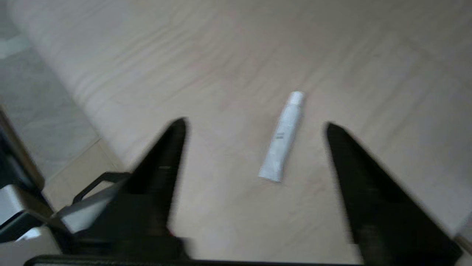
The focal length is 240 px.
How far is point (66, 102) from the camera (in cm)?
119.0
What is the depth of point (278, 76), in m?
0.207
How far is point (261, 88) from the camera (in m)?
0.206
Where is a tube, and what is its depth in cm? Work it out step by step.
Position in the image: (282, 136)
Edge pixels: (269, 179), (298, 91)
Apparent size = sqrt((298 - 269)**2 + (179 - 91)**2) = 93 px
Real size ~ 7.4 cm
Distance from the camera = focal length * real size / apparent size = 240 * 7.4 / 93 = 19.1 cm
